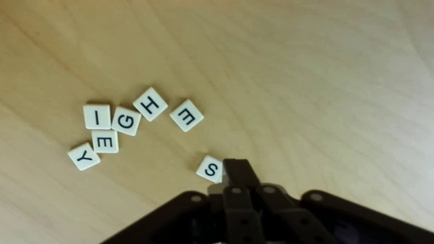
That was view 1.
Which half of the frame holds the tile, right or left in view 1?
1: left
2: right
1
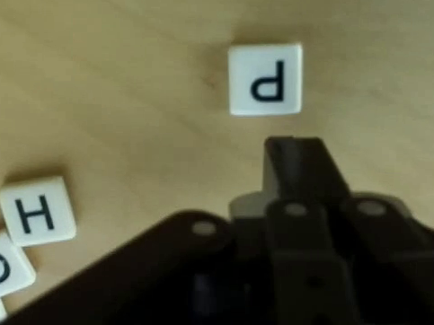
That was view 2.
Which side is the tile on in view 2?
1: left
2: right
1
